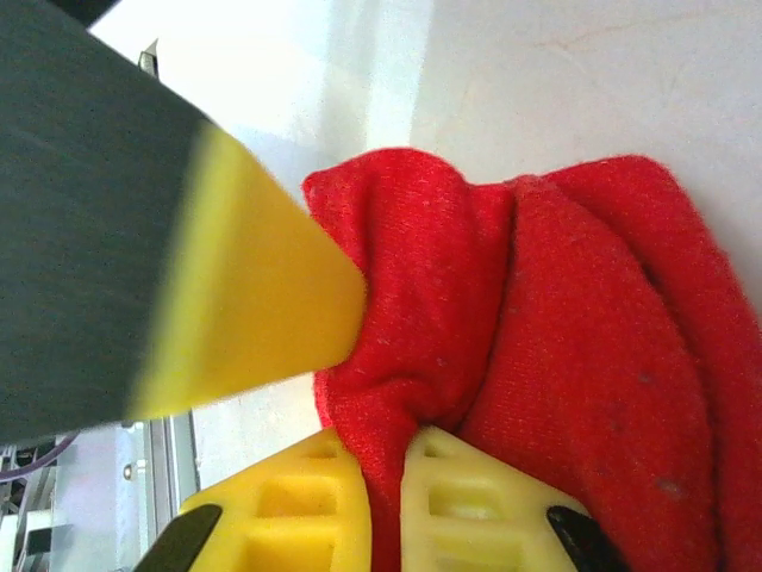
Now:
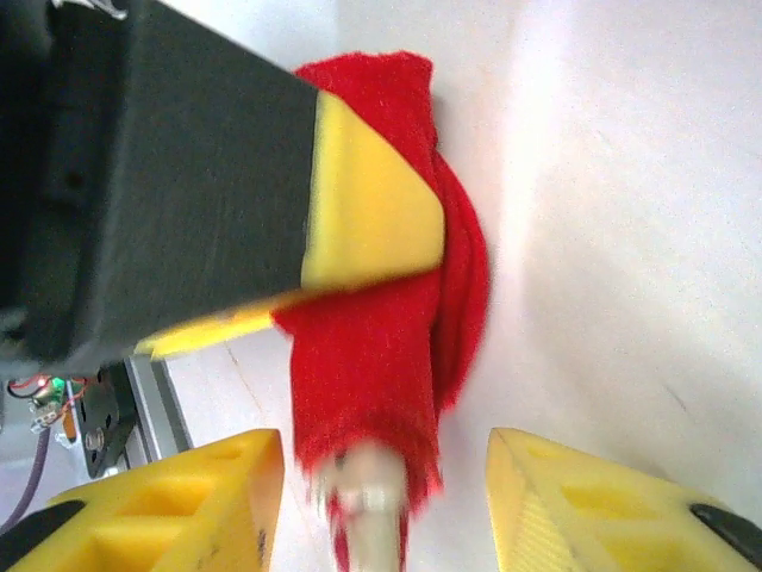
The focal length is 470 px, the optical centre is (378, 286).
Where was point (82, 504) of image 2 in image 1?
on the gripper
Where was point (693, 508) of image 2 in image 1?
on the gripper
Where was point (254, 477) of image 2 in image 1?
on the gripper
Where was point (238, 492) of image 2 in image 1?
on the gripper
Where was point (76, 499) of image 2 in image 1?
on the gripper
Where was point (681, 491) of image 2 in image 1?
on the gripper
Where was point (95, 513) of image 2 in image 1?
on the gripper
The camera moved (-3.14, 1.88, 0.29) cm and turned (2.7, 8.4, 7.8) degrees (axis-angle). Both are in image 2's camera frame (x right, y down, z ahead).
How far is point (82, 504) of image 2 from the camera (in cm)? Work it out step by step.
Same point in image 1: it moves with the camera, so can't triangulate
Depth ~ 6.3 cm
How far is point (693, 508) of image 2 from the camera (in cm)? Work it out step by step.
Same point in image 1: it moves with the camera, so can't triangulate
Depth ~ 6.2 cm
